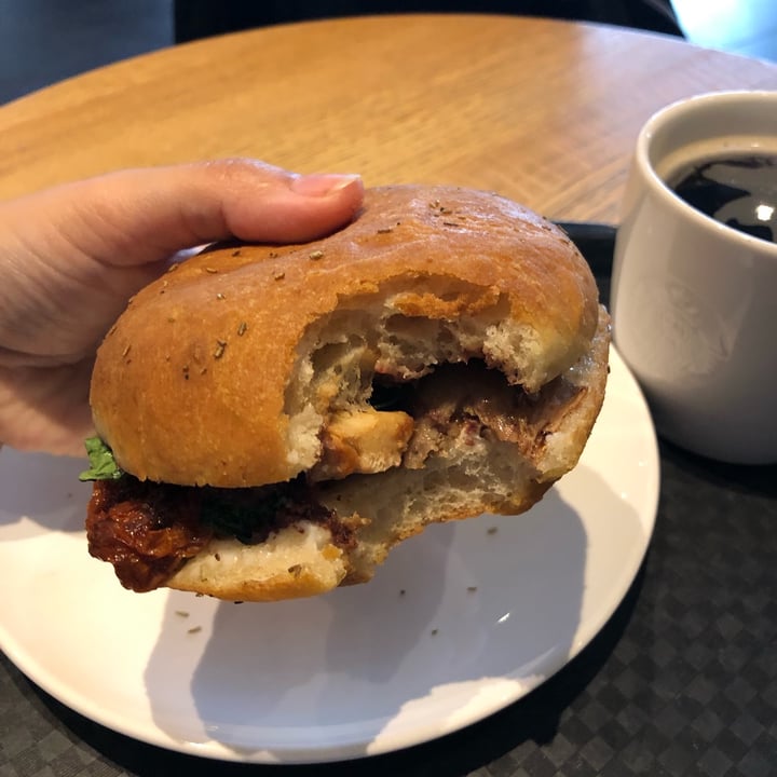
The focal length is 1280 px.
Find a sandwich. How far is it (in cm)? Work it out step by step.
Location: (339, 393)
Edge pixels: (89, 505), (594, 285)
Span in pixels = sqrt((594 - 89)^2 + (505 - 285)^2) = 551 px
Physical span: about 10.8 cm
Distance from the camera = focal length * physical span / span in pixels = 1280 * 10.8 / 551 = 25.1 cm
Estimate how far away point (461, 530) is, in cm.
30.5
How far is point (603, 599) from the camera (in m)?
0.280
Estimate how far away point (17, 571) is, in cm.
28.8
